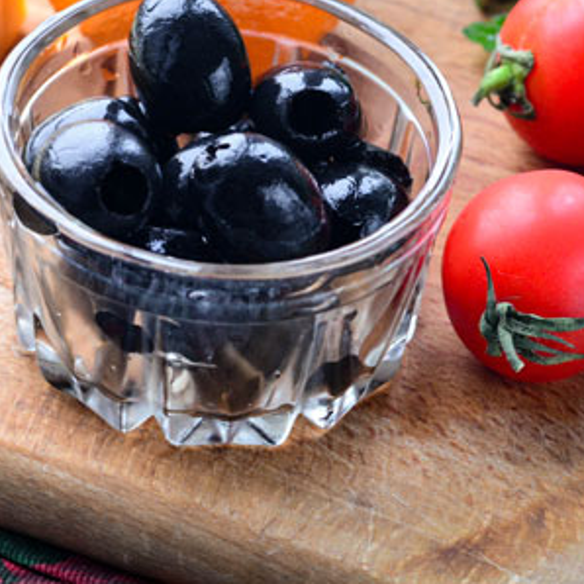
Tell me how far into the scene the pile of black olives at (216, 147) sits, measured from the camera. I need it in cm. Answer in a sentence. The camera is separated from the pile of black olives at (216, 147) by 34.4 cm.
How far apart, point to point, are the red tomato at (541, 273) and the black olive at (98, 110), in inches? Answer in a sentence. In the real scene, the red tomato at (541, 273) and the black olive at (98, 110) are separated by 3.2 in, point to point.
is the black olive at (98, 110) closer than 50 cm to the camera yes
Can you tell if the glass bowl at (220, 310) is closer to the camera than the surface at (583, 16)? yes
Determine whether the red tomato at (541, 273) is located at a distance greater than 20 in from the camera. no
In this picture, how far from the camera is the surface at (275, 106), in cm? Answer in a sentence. Looking through the camera, the surface at (275, 106) is about 36.4 cm away.
